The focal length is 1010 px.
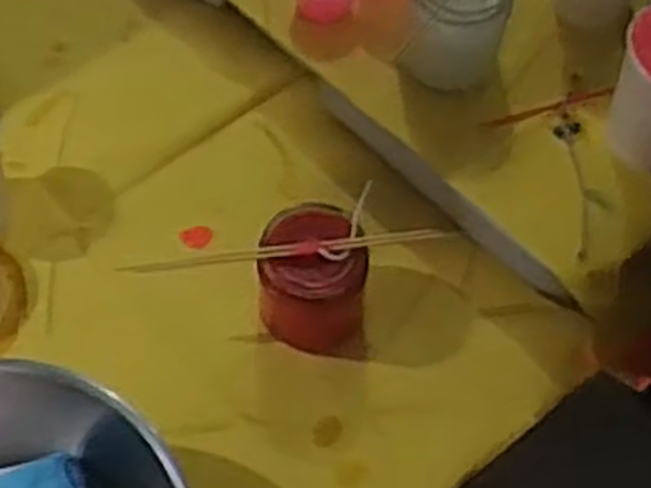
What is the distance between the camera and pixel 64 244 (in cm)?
69.2

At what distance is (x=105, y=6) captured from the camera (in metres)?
0.800

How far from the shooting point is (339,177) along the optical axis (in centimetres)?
71.3

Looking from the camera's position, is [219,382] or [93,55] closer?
[219,382]

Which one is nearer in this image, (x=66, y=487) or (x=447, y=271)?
(x=66, y=487)

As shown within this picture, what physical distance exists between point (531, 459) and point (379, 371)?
21.68 inches

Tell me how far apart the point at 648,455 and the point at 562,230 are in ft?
1.384

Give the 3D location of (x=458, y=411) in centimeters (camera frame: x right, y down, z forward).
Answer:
(8.0, 10.1, 62.6)

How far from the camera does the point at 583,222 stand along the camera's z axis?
65.5cm

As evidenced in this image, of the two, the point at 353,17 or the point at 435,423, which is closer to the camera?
the point at 435,423

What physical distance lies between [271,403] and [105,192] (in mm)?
197

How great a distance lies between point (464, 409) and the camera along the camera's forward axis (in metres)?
0.627

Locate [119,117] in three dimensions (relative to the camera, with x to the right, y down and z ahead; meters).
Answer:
(-0.151, -0.093, 0.733)

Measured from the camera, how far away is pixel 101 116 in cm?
73.3

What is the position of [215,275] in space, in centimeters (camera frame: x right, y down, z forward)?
(-7.5, 2.2, 68.9)

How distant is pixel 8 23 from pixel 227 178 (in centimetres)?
23.0

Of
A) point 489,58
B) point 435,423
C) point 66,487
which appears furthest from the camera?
point 489,58

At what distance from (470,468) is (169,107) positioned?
331 millimetres

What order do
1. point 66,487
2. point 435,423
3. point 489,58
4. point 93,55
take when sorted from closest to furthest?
point 66,487 < point 435,423 < point 489,58 < point 93,55

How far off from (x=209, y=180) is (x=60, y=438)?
0.217 m

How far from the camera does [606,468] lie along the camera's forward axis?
105.0 cm

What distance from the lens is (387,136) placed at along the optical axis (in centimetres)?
68.1

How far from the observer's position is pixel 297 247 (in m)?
0.607
